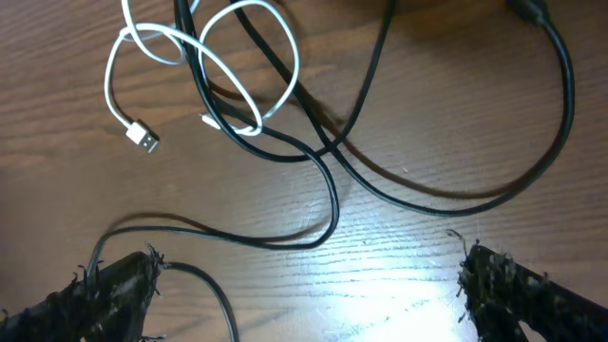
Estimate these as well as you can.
Are the camera and the spot at pixel (445,161) more than 49 cm apart? (Y/N)

N

Tell me the distance between the camera and the spot at pixel (74,28). Use centimeters.

25.6

Give me the range from the camera to the spot at pixel (313,167). Use centimeters.

22.7

Tell me the distance between the spot at pixel (280,94) and the spot at pixel (583,224). Use centimeters.

21.2

How far into the scene is the spot at pixel (332,218), counting from the camera? Use centimeters.

23.0

